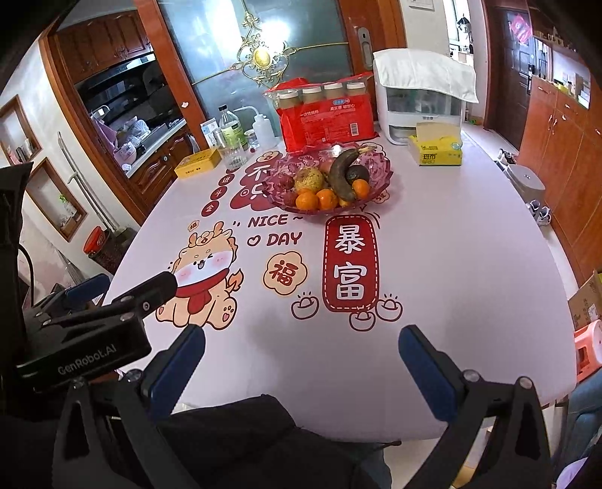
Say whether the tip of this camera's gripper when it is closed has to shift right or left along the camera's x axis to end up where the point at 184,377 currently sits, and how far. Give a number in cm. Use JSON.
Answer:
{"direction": "left", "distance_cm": 5.5}

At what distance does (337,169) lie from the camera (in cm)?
42.6

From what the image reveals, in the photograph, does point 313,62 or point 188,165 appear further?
point 188,165

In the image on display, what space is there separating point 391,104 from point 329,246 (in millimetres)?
446

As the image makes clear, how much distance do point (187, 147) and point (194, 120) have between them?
1.24 metres

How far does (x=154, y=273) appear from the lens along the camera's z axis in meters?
0.49

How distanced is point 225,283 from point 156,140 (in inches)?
68.88

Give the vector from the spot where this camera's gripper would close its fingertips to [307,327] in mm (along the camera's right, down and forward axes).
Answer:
(8, 67, 211)

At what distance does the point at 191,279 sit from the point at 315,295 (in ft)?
0.89

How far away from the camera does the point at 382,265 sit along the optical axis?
1.229ft

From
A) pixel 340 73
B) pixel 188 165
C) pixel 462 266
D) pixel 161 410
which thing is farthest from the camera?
pixel 188 165

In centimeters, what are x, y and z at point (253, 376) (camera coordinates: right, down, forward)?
(-7.3, 17.7, 30.9)

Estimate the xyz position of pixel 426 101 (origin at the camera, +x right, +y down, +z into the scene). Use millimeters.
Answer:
(347, -437, 457)

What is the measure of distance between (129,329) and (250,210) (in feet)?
1.60

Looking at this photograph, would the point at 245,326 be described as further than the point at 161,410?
Yes

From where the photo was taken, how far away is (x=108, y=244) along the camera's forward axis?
44.50 inches

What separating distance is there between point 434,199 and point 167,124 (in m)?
2.24

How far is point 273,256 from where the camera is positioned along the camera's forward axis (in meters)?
0.44

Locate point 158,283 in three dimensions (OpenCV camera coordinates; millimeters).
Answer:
(-91, 15, 125)

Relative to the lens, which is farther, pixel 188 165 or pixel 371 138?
pixel 188 165

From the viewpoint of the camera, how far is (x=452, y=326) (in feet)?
0.93

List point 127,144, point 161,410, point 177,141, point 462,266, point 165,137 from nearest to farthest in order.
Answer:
point 161,410 → point 462,266 → point 127,144 → point 165,137 → point 177,141

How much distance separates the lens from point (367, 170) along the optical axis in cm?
43.9

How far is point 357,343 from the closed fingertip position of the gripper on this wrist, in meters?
0.21

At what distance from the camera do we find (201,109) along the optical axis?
724 millimetres

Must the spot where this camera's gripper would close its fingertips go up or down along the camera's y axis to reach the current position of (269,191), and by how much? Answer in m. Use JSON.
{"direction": "up", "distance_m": 0.176}

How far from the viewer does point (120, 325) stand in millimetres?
80
